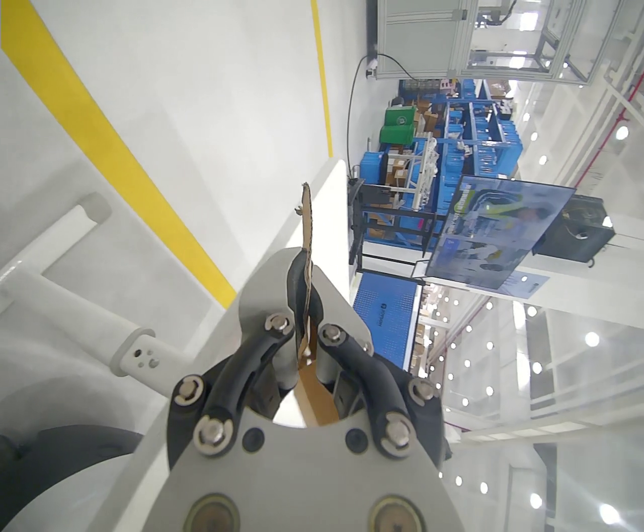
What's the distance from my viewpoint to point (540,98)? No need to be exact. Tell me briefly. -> Point (540,98) is at a depth of 4.5m.
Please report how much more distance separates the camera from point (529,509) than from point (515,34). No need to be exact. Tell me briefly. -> Relative to point (515,34), point (529,509) is further back by 1.3m.
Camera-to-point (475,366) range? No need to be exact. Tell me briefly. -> In camera coordinates, point (475,366) has a depth of 5.7m.
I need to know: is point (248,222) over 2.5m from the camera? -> no
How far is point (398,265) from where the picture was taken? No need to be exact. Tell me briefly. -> The z-distance from the camera to point (398,265) is 3.8m.
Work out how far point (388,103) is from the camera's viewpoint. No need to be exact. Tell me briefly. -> From where the picture was taken, point (388,103) is about 3.7m away.
